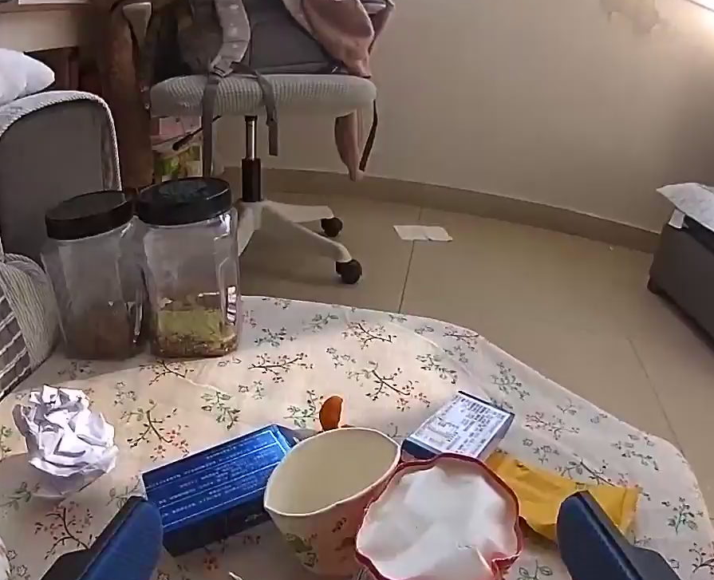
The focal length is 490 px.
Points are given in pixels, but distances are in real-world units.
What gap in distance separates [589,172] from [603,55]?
1.517 feet

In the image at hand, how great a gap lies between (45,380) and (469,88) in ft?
5.380

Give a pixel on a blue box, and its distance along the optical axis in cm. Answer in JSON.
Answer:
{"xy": [218, 483], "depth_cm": 28.7}

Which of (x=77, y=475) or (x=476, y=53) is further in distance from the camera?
(x=476, y=53)

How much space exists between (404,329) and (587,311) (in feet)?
2.855

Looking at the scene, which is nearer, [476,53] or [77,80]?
[77,80]

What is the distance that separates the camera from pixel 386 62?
1.662 meters

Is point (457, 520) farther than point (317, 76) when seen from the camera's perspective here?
No

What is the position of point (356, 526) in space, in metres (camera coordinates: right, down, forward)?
(-0.001, 0.129, 0.247)

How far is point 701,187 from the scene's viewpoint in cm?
120.9

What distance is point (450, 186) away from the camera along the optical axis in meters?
1.828

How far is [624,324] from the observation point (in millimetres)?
1164

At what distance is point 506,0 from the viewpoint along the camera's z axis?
4.819 feet

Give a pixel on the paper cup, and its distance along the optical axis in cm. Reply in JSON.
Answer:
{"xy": [325, 499], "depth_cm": 25.0}

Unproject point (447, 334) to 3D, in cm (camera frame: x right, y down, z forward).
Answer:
(10.1, 4.9, 54.1)

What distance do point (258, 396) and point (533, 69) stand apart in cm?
161.7

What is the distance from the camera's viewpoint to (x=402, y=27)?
1590 mm

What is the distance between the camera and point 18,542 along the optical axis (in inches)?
10.07

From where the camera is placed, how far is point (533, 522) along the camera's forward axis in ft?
0.972

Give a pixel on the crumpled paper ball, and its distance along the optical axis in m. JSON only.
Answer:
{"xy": [62, 435], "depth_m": 0.299}
